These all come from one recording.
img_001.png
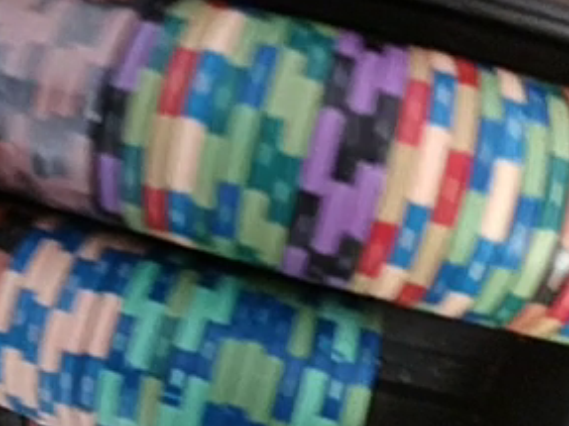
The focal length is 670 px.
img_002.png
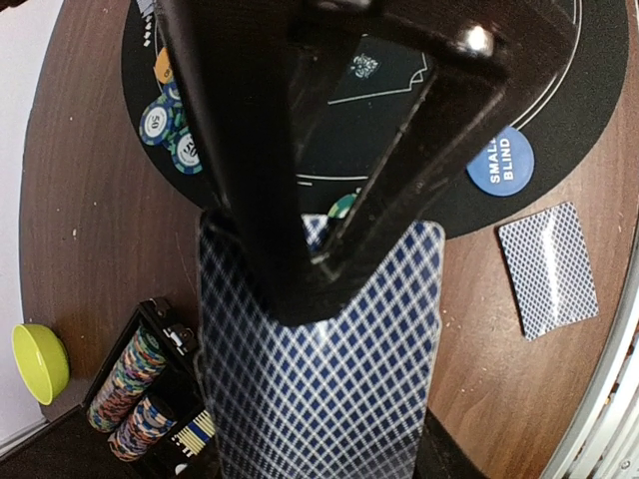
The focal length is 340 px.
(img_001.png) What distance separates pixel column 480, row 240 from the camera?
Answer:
3.4 inches
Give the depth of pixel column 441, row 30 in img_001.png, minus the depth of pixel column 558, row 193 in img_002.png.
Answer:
-3.7 inches
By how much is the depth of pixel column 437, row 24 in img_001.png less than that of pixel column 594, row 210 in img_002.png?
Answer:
3.4 inches
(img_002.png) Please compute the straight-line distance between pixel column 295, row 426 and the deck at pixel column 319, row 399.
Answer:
0.3 inches
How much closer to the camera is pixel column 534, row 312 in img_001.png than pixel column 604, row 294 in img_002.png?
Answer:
3.9 inches
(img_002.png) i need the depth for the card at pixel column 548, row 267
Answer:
7.8 inches
